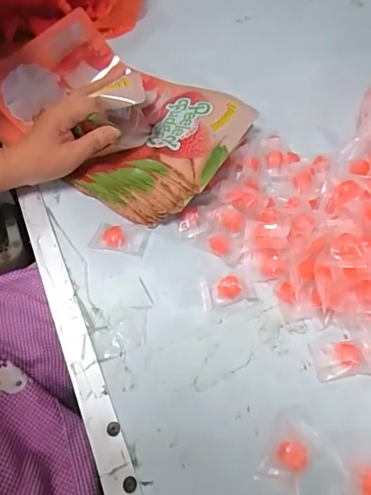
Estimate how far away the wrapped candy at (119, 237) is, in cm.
41.2
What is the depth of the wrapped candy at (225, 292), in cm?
37.4
